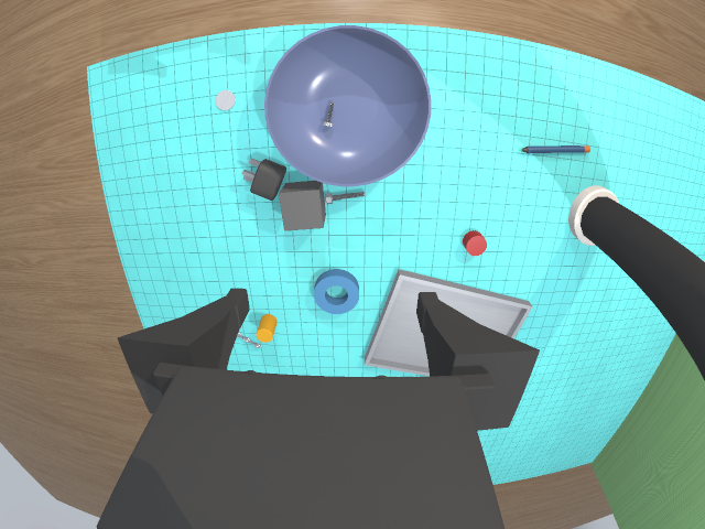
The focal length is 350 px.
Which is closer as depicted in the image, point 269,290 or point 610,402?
point 269,290

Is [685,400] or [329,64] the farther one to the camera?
[685,400]

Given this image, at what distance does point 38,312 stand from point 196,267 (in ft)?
6.044

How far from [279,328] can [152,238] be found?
0.787ft

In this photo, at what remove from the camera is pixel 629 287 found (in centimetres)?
51.0

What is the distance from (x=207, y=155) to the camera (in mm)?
413

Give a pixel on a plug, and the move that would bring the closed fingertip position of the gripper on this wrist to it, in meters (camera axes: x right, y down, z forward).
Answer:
[266, 177], offset (-0.091, -0.116, 0.246)

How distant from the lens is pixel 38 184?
1.110 m

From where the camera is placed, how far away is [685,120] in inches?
14.32

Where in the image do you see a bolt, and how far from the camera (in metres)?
(329, 116), 0.383 metres

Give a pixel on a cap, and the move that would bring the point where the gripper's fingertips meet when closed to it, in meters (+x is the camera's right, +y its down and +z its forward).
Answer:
[474, 243], offset (0.170, -0.044, 0.303)

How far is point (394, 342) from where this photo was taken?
0.548 metres

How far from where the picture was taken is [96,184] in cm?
113.1

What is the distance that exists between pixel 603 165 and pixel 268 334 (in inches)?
21.69

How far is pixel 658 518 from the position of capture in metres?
0.476

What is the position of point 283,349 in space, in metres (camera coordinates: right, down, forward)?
(-0.112, 0.139, 0.560)

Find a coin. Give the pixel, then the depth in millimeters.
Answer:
[225,99], 379 millimeters

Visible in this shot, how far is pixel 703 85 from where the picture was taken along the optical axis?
2.886 feet

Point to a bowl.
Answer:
[362,108]

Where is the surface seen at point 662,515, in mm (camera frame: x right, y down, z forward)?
(759, 613, 467)

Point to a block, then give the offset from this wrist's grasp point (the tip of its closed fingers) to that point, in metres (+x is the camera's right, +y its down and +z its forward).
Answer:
(302, 205), offset (-0.048, -0.083, 0.250)

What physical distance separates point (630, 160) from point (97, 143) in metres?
0.786

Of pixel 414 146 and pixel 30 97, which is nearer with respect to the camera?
pixel 414 146
